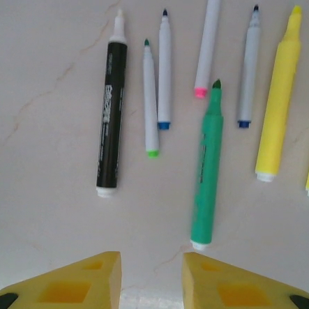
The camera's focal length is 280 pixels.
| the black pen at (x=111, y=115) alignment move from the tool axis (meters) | left by 0.029 and up by 0.017 |
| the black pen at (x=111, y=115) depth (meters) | 0.198 |
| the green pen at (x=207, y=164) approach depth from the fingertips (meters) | 0.109 |
